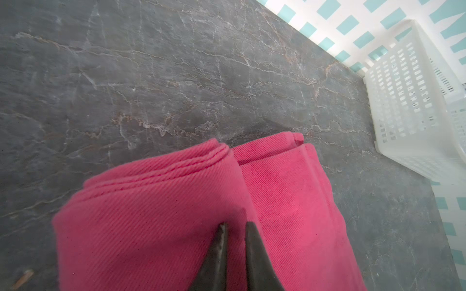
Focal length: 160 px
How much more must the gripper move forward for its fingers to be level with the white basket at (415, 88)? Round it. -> 22 cm
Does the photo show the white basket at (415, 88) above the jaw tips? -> yes
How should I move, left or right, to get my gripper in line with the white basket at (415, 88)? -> right
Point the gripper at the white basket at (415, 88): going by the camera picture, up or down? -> up
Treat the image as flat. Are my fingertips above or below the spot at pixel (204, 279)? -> above
